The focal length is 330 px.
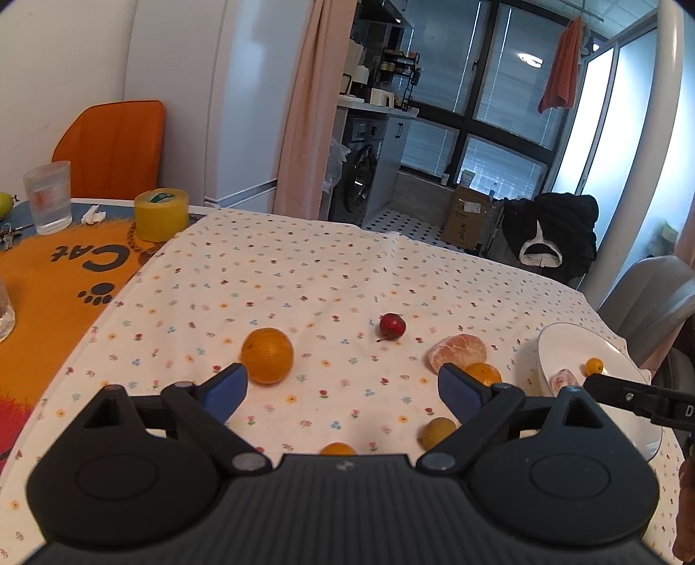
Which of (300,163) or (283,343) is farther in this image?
(300,163)

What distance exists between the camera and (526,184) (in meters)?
2.35

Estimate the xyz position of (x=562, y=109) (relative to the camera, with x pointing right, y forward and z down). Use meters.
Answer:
(1.773, 1.872, -1.469)

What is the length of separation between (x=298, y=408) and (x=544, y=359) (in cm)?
25.0

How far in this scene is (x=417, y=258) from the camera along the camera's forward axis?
0.46 meters

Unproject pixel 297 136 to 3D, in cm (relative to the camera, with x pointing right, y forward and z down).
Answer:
(-16.7, 106.1, -55.3)

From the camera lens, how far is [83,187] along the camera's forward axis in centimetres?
75.8

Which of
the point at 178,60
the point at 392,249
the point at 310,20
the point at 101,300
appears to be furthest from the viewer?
the point at 310,20

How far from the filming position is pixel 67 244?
32.4 centimetres

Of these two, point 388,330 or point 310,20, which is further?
point 310,20

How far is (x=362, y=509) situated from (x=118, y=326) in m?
0.28

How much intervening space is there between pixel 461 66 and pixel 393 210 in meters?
1.46

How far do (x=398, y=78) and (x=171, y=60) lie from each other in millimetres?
2195

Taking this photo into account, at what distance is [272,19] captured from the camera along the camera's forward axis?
0.69 meters

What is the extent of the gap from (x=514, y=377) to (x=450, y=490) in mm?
293

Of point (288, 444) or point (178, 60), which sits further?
point (178, 60)

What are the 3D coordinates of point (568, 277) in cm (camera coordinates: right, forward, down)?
(87.9, 104.7, -5.2)

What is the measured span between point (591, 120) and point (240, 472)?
242.1 centimetres

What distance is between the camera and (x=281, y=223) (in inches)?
18.74

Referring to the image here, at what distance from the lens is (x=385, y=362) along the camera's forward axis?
0.28 meters

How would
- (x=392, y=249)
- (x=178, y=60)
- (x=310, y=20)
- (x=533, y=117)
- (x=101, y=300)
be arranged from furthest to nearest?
(x=533, y=117), (x=310, y=20), (x=178, y=60), (x=392, y=249), (x=101, y=300)

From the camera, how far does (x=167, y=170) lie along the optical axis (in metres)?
0.85

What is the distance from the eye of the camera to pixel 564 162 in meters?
1.85
